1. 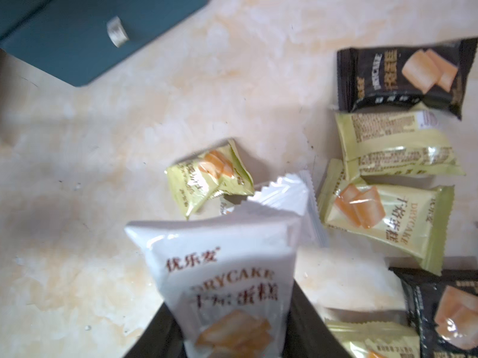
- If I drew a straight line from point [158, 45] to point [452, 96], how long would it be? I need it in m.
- 0.268 metres
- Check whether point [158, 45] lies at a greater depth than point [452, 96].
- yes
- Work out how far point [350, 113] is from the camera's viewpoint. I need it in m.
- 0.155 metres
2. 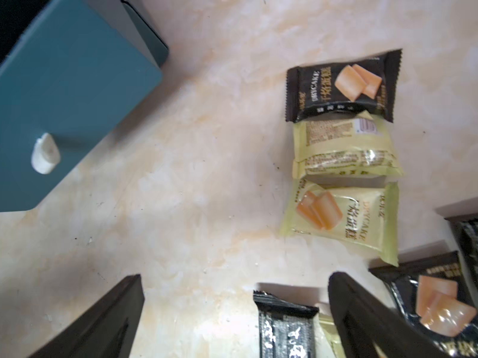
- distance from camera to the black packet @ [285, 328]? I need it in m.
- 0.161 metres
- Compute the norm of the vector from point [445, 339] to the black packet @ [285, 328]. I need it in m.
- 0.098 metres
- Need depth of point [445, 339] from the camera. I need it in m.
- 0.129 metres
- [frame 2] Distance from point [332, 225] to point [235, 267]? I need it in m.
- 0.097 metres
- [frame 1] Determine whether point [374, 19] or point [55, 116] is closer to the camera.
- point [374, 19]
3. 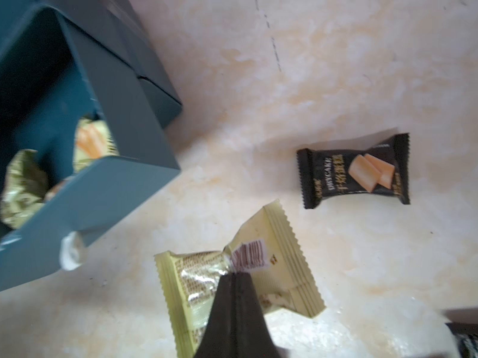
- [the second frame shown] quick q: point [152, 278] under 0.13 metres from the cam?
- no
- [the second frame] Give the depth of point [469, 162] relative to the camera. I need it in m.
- 0.151 metres
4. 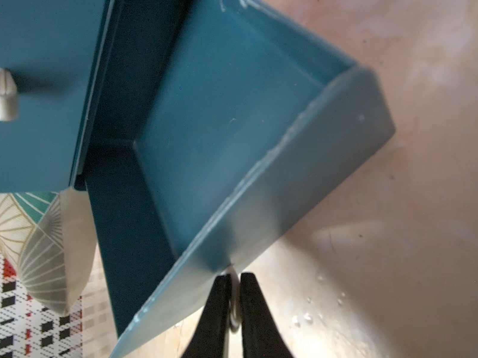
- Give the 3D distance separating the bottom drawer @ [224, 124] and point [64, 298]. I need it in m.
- 0.274 metres
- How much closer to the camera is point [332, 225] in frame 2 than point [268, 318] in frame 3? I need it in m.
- 0.040 metres
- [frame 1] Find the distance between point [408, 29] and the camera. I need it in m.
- 0.168 metres
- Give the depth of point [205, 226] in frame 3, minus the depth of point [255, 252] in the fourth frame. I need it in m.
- 0.121 metres
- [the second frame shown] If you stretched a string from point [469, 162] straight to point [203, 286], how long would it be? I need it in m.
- 0.237 metres
